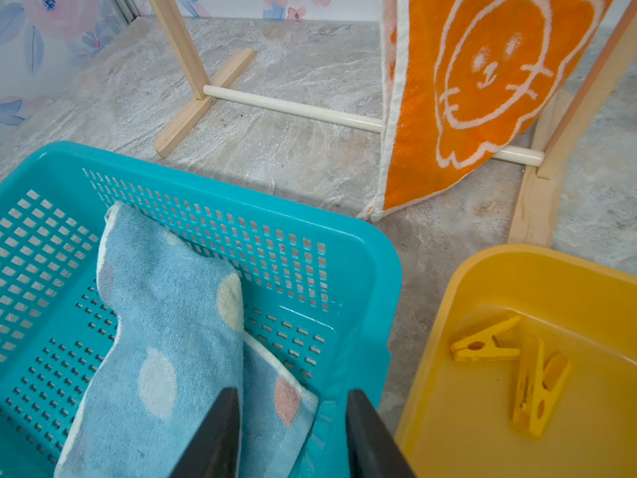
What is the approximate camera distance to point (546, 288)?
0.760 ft

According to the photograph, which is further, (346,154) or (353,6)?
(353,6)

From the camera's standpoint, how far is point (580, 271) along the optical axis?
0.693ft

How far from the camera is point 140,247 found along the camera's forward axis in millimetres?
261

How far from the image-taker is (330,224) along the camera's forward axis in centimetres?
20.2

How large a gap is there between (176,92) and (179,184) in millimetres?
330

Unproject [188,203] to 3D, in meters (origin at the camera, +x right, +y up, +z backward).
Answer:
(-0.107, 0.027, -0.251)

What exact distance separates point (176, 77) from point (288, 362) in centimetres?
47.8

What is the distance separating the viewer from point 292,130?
0.406 meters

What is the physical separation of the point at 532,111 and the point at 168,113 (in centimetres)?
46.1

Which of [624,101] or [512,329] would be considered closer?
[512,329]

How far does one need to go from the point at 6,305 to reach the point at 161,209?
0.175m

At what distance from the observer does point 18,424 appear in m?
0.270

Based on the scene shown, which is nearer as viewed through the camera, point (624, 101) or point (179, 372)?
point (179, 372)

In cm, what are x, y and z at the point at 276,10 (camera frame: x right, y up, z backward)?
(-7.8, 39.5, -56.6)

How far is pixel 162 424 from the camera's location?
0.217 m

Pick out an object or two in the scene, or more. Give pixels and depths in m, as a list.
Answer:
- smooth yellow tub (578, 262): 0.210 m
- perforated teal basket (356, 243): 0.196 m
- soft blue towel (160, 347): 0.216 m

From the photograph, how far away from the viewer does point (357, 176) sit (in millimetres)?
357
